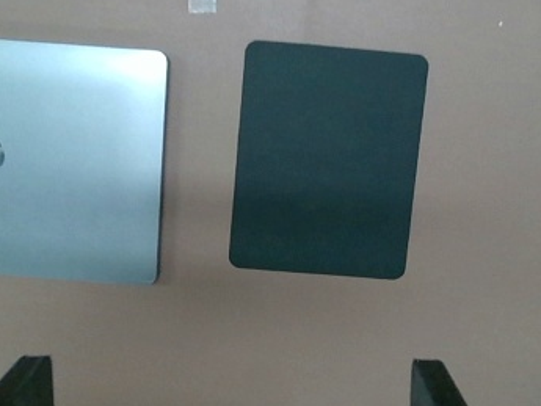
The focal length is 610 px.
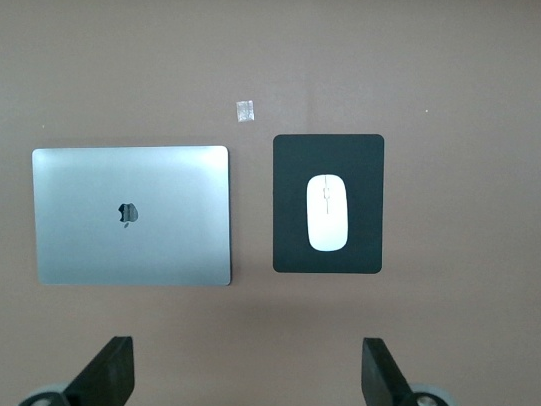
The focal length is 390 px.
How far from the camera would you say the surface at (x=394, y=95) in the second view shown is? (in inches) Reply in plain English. 22.1 inches from the camera.
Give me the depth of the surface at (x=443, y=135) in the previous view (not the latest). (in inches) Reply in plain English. Its depth is about 21.5 inches.
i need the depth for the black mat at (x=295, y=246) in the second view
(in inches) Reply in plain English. 23.0 inches, roughly.
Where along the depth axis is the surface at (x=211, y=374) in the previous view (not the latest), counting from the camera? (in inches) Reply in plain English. The depth is 23.2 inches.
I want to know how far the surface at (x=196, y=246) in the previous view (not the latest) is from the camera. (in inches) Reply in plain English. Depth: 22.2 inches.
